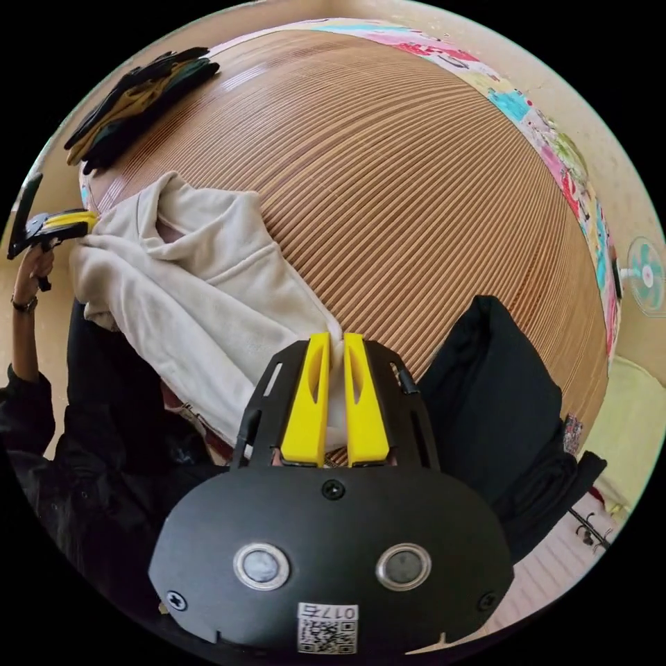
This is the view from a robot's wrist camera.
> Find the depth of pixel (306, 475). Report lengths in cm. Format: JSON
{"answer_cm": 4.7}
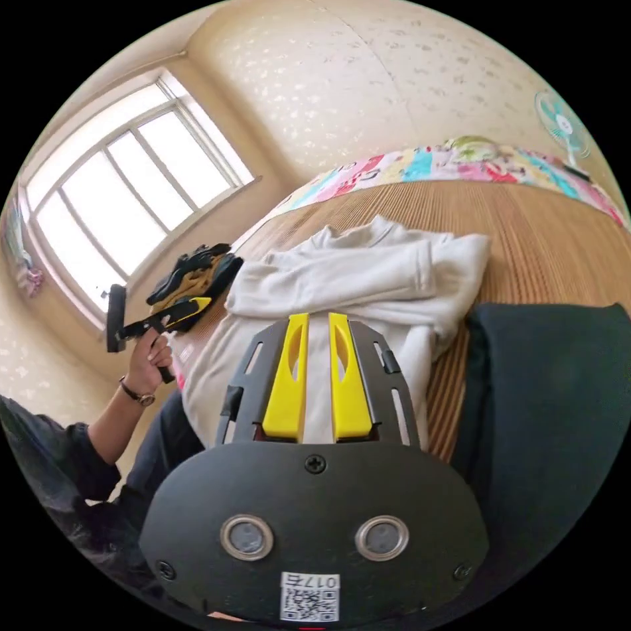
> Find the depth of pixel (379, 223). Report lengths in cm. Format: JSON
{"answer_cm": 33.3}
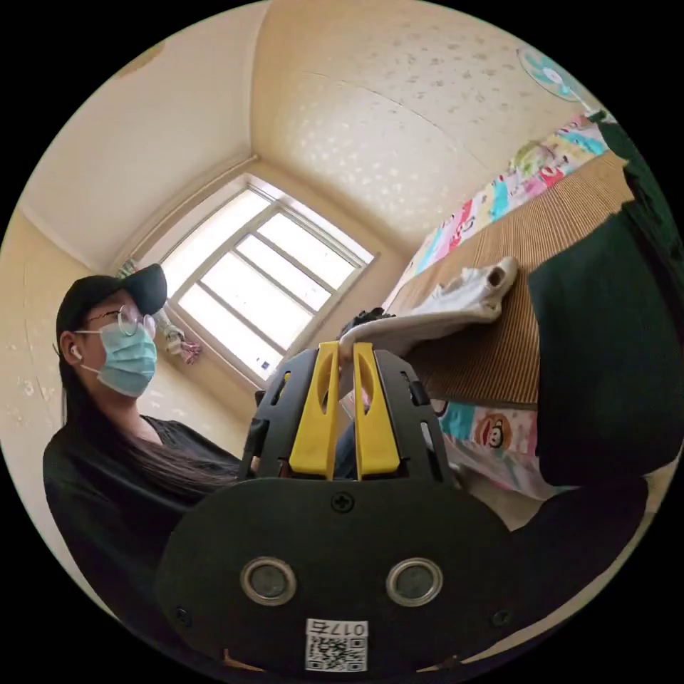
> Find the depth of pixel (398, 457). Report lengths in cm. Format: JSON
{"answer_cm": 6.2}
